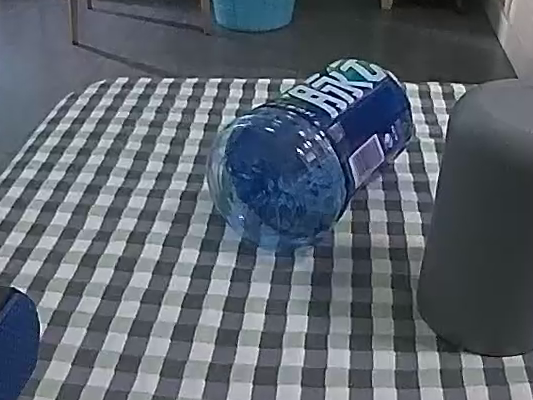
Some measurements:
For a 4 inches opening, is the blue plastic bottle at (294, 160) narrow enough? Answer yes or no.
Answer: Yes.
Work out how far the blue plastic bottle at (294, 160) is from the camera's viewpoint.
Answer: 28.2 centimetres.
